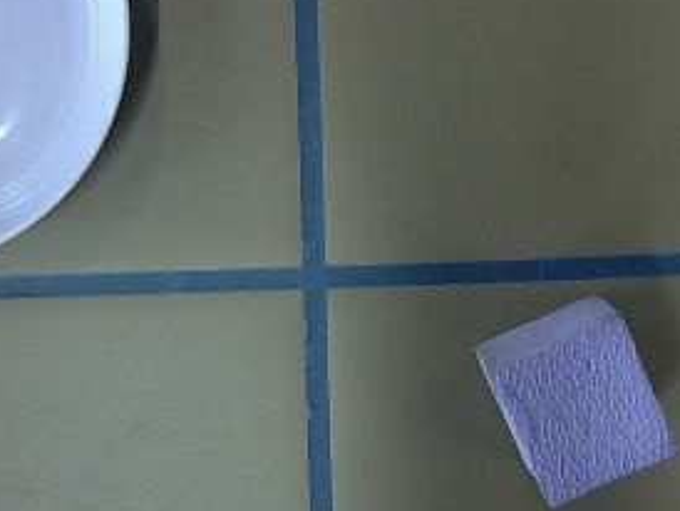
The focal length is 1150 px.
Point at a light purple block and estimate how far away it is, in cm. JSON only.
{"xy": [567, 375], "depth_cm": 44.1}
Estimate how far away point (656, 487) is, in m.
0.509
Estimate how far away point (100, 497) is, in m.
0.506
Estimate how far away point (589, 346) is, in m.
0.441
